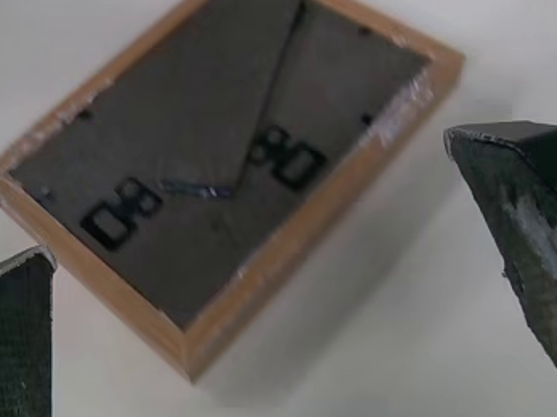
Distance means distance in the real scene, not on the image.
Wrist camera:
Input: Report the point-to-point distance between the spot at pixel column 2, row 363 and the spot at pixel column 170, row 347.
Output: Approx. 11.2 cm.
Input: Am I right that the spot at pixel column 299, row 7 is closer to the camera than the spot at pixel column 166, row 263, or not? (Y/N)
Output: N.
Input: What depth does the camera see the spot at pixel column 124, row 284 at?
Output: Approx. 19.0 cm.
